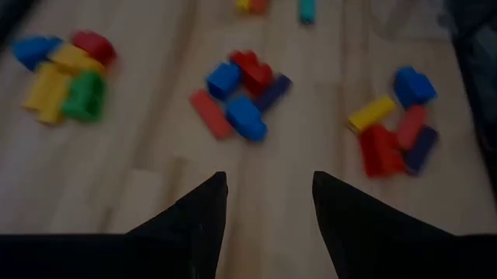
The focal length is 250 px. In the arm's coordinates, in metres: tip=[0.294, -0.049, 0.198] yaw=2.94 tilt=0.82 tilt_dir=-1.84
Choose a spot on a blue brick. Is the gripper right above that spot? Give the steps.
Blue brick: at (225, 77)
Where the gripper would land: (246, 237)
Gap right in the picture ≈ -0.033 m
Gap up in the picture ≈ 0.201 m
Picture right, in the arm's axes = (cos(yaw), sin(yaw)) = (cos(2.94), sin(2.94)) = (-0.980, 0.200)
Picture up, in the arm's axes = (-sin(yaw), cos(yaw)) = (-0.200, -0.980)
Move = gap right * picture right + gap up * picture up = -0.033 * (-0.980, 0.200) + 0.201 * (-0.200, -0.980) = (-0.008, -0.204) m
Target = tip + move = (0.294, -0.049) + (-0.008, -0.204) = (0.286, -0.253) m
Length of the move = sqrt((-0.008)^2 + (-0.204)^2) = 0.204 m
Lined up (within 0.02 m)? 0.204 >= 0.02, so no
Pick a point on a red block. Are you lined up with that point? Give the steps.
Red block: at (207, 109)
Where the gripper would land: (246, 237)
Gap right in the picture ≈ -0.056 m
Gap up in the picture ≈ 0.162 m
Picture right, in the arm's axes = (cos(yaw), sin(yaw)) = (cos(2.94), sin(2.94)) = (-0.980, 0.200)
Picture up, in the arm's axes = (-sin(yaw), cos(yaw)) = (-0.200, -0.980)
Move = gap right * picture right + gap up * picture up = -0.056 * (-0.980, 0.200) + 0.162 * (-0.200, -0.980) = (0.022, -0.170) m
Target = tip + move = (0.294, -0.049) + (0.022, -0.170) = (0.316, -0.219) m
Length of the move = sqrt(0.022^2 + (-0.170)^2) = 0.171 m
Lined up (within 0.02 m)? 0.171 >= 0.02, so no
